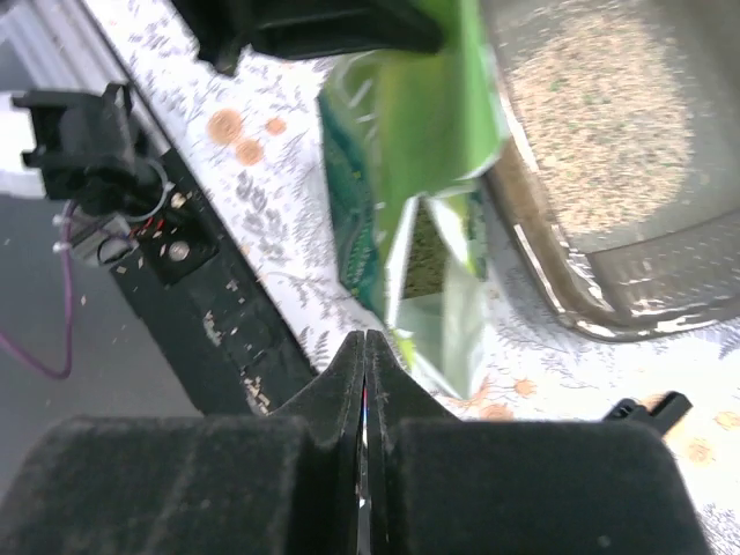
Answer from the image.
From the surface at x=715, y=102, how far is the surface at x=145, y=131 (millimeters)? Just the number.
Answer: 525
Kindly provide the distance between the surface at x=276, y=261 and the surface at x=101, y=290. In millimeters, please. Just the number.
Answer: 187
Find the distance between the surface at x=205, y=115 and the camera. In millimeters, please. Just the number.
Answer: 461
